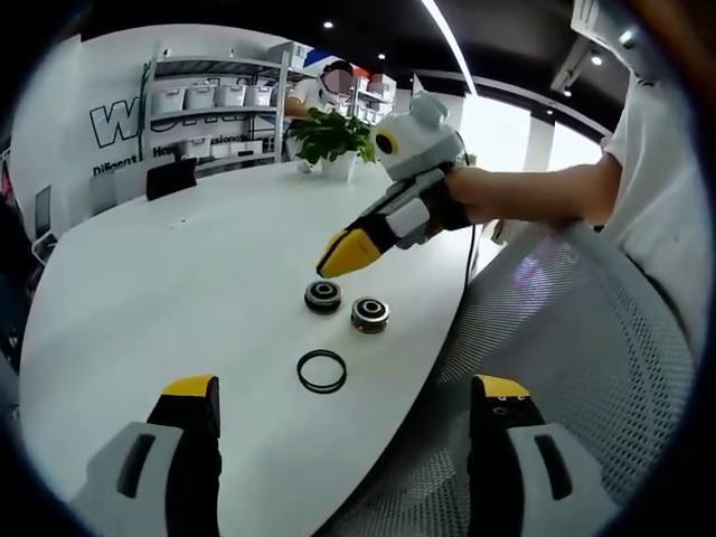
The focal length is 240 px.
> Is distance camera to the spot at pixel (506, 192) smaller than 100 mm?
nope
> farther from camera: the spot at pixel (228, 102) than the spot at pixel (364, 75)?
nope
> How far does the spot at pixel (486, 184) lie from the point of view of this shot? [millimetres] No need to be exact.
approx. 195 mm
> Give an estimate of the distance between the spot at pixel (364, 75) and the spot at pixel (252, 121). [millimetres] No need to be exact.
approx. 2812 mm
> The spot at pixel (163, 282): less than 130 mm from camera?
nope
